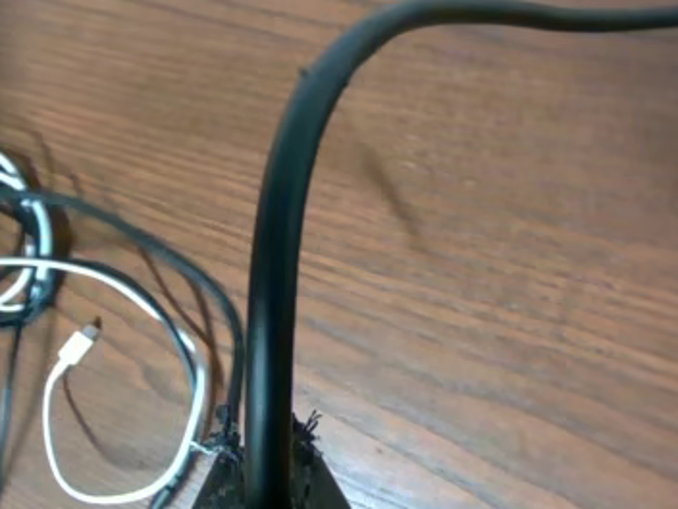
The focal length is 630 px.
At what distance from the camera does the point at (644, 31) appear?
1. 54.8 centimeters 2. 26.9 centimeters
Answer: 2
How far into the scene is the point at (237, 197), counting from the camera?
1. 30.8 centimeters 2. 18.4 centimeters 3. 10.9 centimeters
Answer: 1
Q: distance between the point at (469, 35) and the point at (667, 4)?
1. 7.5 centimeters 2. 13.7 centimeters 3. 4.1 centimeters
Answer: 1
What's the depth of the point at (536, 205) in this frame?
1. 27.1 centimeters 2. 58.4 centimeters 3. 12.6 centimeters 4. 5.8 centimeters
Answer: 1
Out of the point at (667, 4) and the point at (47, 494), which one is the farther away?
1. the point at (47, 494) 2. the point at (667, 4)
Answer: 1
the depth at the point at (430, 295)?
1. 27.8 centimeters 2. 13.3 centimeters
Answer: 1
How far is the point at (469, 35) from where the picture was taken?
1. 28.8 centimeters 2. 65.5 centimeters 3. 98.8 centimeters 4. 43.4 centimeters
Answer: 1
